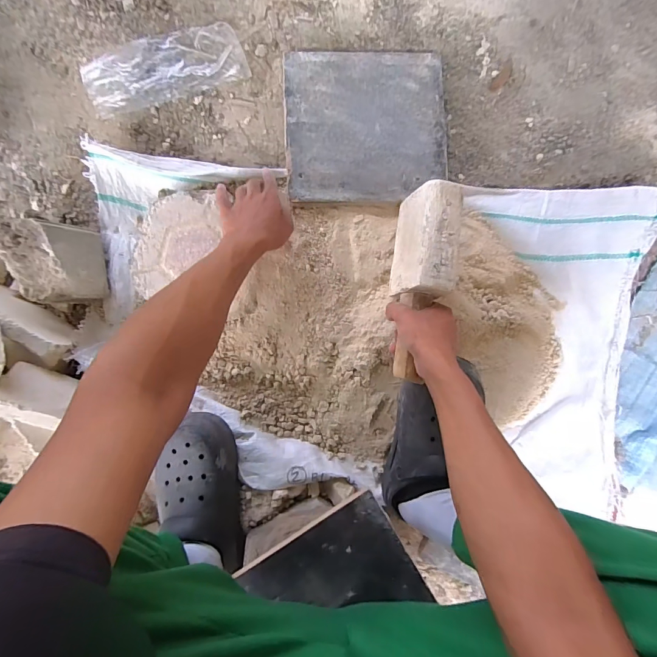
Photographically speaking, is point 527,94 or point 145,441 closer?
point 145,441

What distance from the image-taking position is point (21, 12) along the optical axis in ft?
1.890

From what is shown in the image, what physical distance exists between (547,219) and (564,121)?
16.4cm

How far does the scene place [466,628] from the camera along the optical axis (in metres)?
0.375

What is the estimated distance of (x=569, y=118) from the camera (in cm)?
60.3

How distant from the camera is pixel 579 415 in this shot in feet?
1.907

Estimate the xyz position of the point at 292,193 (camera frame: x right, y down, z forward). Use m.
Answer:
(-0.054, -0.200, 0.562)

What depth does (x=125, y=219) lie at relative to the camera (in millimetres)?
588

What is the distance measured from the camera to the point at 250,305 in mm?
563

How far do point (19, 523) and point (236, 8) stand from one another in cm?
72.1

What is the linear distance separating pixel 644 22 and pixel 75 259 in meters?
0.938

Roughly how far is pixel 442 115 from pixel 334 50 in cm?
19.9

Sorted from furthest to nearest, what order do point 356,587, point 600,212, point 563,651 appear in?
point 600,212 → point 356,587 → point 563,651

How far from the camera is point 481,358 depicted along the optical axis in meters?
0.582

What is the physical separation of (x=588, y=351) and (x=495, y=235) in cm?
23.1

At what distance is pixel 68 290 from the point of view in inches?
20.86

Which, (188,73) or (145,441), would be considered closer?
(145,441)

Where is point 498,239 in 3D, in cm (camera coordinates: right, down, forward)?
(27.3, -14.3, 60.7)

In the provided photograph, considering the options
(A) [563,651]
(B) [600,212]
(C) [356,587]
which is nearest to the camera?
(A) [563,651]

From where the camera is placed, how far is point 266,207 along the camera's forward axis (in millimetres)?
492

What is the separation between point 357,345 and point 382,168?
0.891 ft

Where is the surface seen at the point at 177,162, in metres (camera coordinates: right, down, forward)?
(-0.228, -0.250, 0.569)
